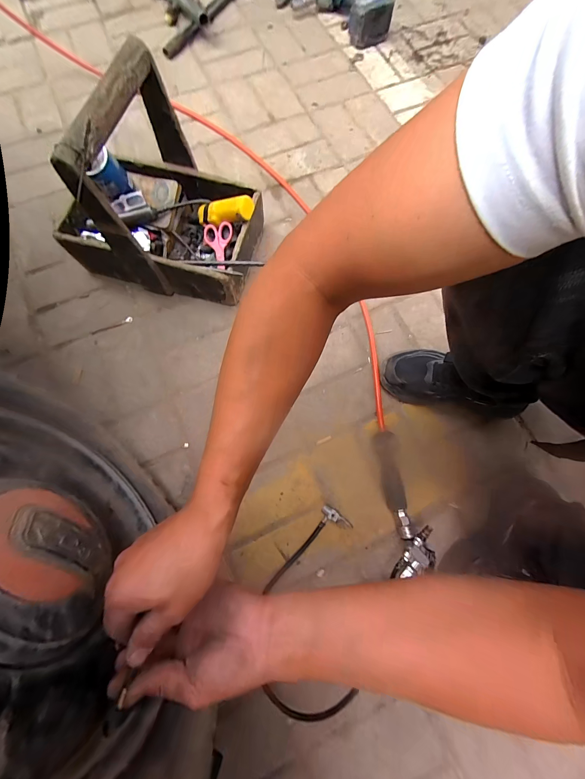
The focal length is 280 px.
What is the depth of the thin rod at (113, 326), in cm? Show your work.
Opposite edges: (91, 332), (133, 319)
Actual span ≈ 9.4 cm
Span in pixels = √((133 - 91)² + (332 - 319)²) = 44 px
Depth = focal length · actual span / span in pixels = 280 · 9.4 / 44 = 59.8 cm
